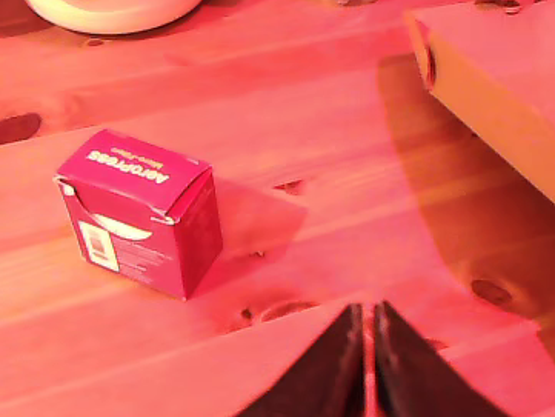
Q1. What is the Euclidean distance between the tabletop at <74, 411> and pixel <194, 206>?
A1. Approximately 109 mm.

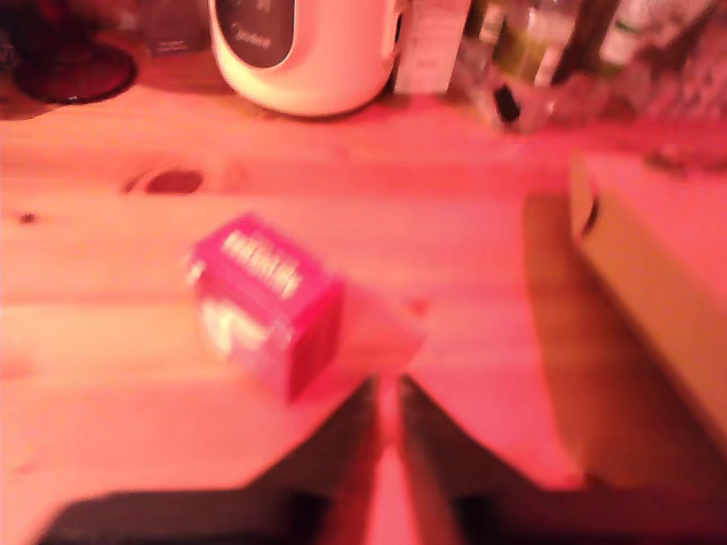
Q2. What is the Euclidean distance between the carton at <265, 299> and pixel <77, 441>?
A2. Approximately 117 mm.

